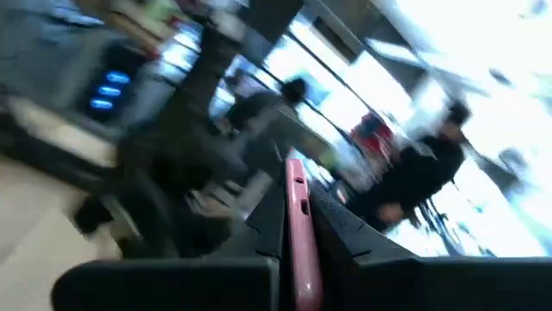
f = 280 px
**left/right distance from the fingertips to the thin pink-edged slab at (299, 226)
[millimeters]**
Left: 3 millimeters.

